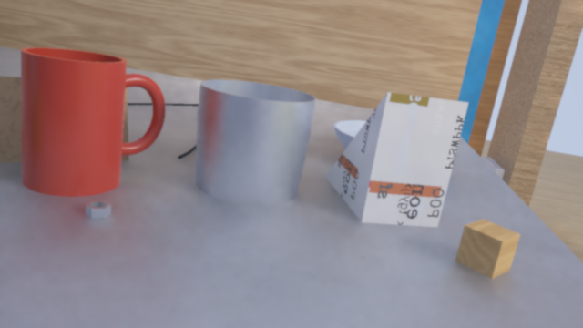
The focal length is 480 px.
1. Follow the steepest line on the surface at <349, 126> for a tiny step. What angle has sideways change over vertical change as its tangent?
28 deg
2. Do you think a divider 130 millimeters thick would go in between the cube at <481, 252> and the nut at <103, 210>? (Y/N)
Y
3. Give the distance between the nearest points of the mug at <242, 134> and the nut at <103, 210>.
78 millimeters
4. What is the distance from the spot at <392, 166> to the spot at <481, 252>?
85 millimeters
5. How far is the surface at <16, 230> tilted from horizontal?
0 deg
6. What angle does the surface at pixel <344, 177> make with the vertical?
0 deg
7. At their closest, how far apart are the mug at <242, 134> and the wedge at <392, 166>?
35 millimeters
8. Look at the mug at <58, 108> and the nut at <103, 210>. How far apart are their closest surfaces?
26 millimeters
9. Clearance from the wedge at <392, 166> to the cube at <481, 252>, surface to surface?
43 millimeters
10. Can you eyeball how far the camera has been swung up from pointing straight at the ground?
74 deg
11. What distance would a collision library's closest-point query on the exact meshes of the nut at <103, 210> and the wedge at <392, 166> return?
176 millimeters
